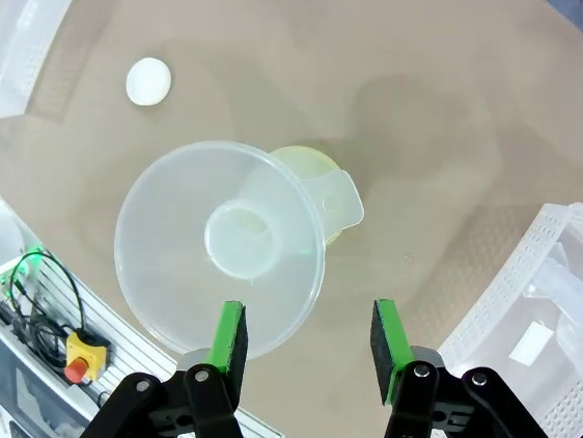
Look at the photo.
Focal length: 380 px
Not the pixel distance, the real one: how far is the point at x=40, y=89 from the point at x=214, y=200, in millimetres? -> 413 mm
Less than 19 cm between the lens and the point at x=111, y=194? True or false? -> false
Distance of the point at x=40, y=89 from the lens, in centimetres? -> 41.9 cm
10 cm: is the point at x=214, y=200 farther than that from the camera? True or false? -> true
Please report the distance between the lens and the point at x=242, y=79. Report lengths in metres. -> 0.359 m
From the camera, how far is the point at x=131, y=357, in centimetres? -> 64.9 cm
